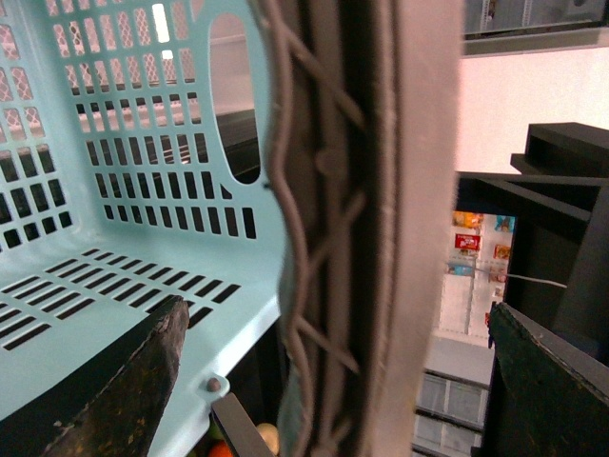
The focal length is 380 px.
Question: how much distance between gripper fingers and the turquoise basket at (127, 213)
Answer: I estimate 0.283 m.

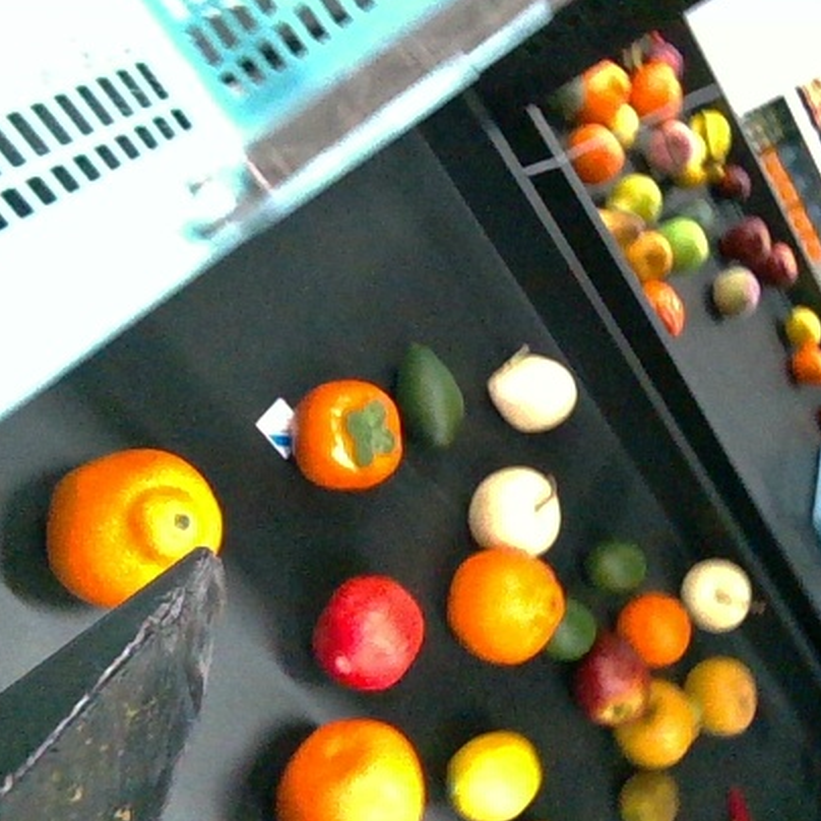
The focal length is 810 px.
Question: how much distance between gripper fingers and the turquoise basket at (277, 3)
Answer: I estimate 0.387 m.

